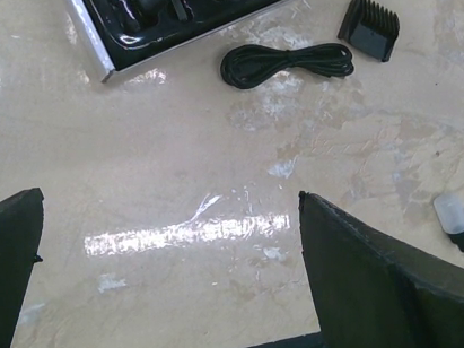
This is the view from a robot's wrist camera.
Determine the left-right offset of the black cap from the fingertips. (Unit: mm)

249 right

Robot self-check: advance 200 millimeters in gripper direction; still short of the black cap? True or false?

false

